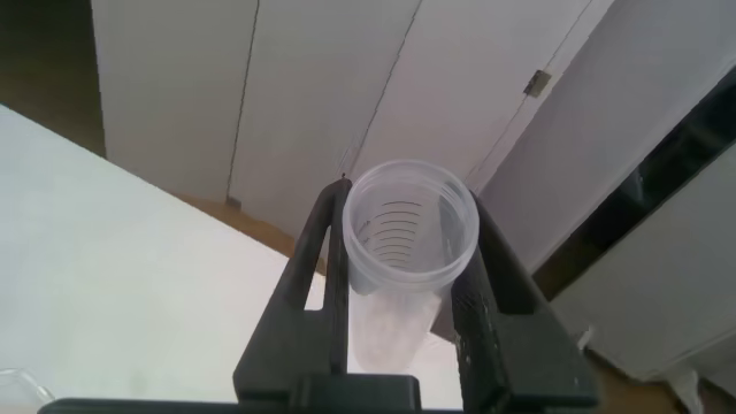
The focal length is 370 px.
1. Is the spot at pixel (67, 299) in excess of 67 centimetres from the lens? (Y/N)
N
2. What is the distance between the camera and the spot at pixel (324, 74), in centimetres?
102.8
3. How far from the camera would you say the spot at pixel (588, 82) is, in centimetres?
77.6
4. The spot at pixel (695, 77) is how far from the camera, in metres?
0.650
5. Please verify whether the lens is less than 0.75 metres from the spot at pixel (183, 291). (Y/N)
Y
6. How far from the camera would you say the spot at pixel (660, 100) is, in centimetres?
69.1
